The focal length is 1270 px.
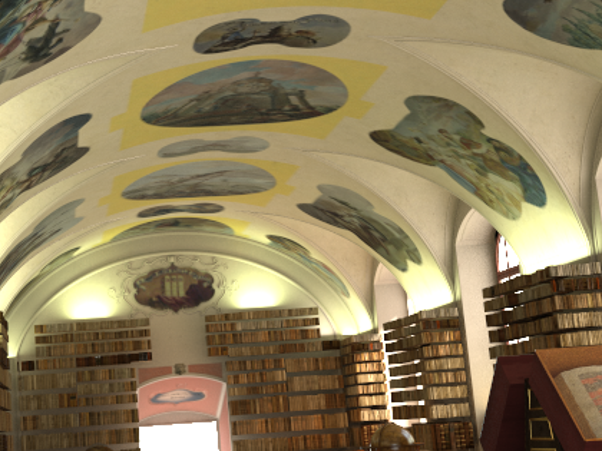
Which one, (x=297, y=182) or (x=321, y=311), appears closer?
(x=297, y=182)

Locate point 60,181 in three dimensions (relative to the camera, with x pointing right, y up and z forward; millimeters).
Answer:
(-4849, 892, 25369)

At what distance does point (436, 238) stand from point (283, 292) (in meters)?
10.1

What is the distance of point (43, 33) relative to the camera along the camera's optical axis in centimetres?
1556

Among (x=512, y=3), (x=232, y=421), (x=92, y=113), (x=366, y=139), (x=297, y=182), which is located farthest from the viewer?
(x=232, y=421)

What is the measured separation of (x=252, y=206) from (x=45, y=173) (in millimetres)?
11131

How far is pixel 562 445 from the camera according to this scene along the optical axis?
776 cm

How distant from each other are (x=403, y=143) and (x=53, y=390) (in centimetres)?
1669

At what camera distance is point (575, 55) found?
18.3m

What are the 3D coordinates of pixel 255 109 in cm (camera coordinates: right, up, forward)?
(-87, 223, 2434)

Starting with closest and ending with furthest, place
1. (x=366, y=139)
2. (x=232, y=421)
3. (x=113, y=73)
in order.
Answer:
(x=113, y=73)
(x=366, y=139)
(x=232, y=421)

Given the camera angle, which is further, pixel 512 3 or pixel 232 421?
pixel 232 421

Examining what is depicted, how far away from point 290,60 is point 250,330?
17.9 m

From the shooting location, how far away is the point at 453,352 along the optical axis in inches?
1156

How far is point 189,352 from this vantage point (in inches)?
1505

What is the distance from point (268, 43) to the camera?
2015cm

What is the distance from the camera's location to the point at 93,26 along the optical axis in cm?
1655

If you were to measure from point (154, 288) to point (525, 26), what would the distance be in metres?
22.1

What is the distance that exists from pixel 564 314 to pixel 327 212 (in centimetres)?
1155

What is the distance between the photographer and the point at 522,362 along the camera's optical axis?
8731mm

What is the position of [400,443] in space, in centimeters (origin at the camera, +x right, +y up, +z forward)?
(191, -425, 2552)

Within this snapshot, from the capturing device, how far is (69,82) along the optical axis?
63.1 ft

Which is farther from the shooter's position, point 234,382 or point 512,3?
point 234,382
